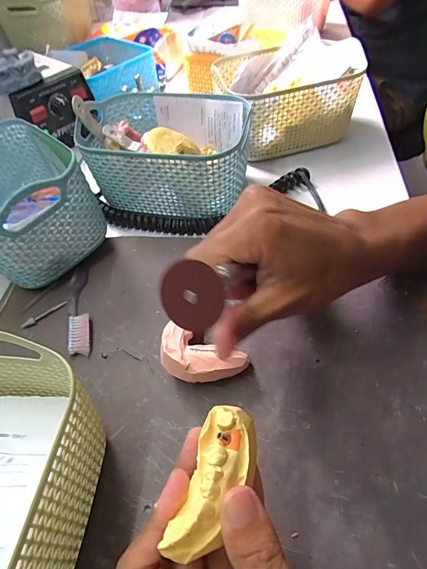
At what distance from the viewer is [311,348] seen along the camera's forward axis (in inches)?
11.02

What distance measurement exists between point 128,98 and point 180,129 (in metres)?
0.065

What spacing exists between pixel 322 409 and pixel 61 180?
0.265 meters

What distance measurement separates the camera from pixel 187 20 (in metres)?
0.877

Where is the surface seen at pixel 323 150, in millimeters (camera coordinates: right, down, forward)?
(138, -166, 459)

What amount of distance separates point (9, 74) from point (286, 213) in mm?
404

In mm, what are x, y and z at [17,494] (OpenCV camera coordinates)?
(-105, 113, 189)

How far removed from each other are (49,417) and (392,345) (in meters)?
0.253

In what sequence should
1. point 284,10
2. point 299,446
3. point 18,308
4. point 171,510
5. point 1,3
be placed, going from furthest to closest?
1. point 284,10
2. point 1,3
3. point 18,308
4. point 299,446
5. point 171,510

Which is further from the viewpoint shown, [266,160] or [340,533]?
[266,160]

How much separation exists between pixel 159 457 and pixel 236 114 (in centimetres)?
33.9

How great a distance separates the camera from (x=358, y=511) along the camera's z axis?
0.209 metres

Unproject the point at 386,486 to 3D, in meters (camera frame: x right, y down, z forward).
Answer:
(0.108, 0.126, 0.217)

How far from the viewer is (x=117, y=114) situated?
0.424m

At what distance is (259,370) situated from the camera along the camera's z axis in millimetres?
274

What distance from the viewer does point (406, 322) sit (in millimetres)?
293

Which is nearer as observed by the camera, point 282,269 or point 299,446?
point 282,269

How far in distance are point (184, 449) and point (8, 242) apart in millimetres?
214

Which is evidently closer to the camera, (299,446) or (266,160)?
(299,446)

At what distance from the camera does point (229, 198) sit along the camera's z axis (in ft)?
1.206

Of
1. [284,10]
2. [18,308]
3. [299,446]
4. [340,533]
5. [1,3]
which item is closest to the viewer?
[340,533]

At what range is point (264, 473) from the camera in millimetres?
226

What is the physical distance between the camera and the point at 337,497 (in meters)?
0.214
